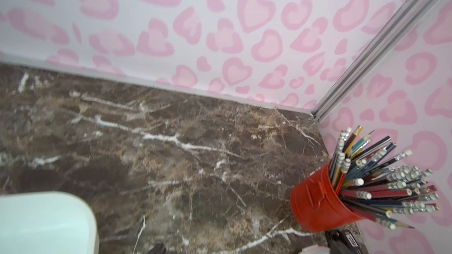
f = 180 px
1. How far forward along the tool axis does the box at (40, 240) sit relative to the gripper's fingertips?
Approx. 0.070 metres.
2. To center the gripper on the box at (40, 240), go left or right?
Left.
